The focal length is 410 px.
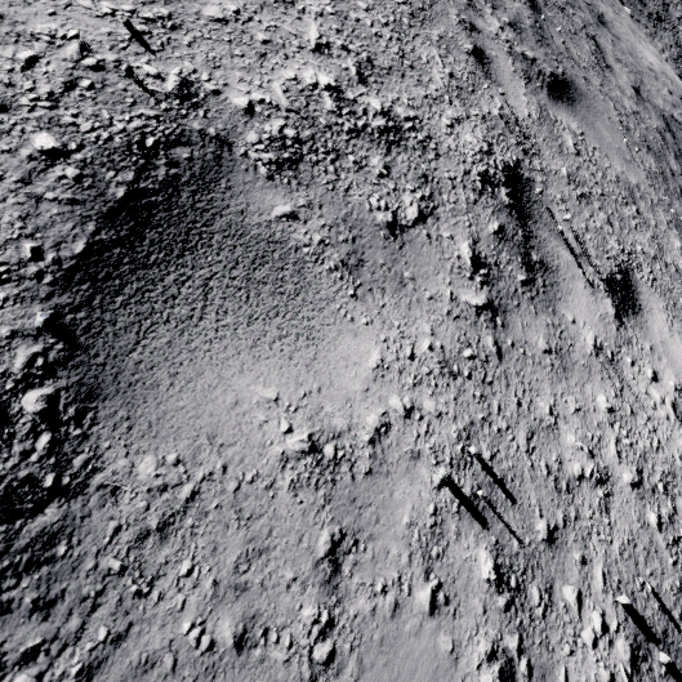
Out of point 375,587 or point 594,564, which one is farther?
point 594,564

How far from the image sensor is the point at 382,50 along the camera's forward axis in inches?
91.3

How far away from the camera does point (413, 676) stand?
1.12m

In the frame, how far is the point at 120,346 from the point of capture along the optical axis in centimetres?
100

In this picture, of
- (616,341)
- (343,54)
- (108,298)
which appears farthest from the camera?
(616,341)

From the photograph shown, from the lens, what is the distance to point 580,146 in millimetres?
3626

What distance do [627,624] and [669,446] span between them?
1.10 m

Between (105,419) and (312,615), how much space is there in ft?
2.28

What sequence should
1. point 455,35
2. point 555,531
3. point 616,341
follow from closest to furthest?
point 555,531
point 616,341
point 455,35

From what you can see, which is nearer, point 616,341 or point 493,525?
point 493,525

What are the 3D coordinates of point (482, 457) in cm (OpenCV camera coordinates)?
(52, 43, 157)

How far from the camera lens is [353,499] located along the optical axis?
3.97 ft

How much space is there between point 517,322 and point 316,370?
120cm

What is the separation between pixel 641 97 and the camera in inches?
264

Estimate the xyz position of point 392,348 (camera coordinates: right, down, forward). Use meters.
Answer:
(0.18, 0.03, 1.51)

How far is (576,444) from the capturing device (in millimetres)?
1928

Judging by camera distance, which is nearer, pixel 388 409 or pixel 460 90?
pixel 388 409

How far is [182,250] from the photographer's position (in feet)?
3.90

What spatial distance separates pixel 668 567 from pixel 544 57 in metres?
4.49

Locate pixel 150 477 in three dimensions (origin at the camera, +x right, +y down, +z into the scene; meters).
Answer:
(-0.44, 0.31, 0.94)

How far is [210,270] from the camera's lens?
122 centimetres

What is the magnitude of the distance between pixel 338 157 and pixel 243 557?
152 cm

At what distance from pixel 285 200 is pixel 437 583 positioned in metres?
1.35
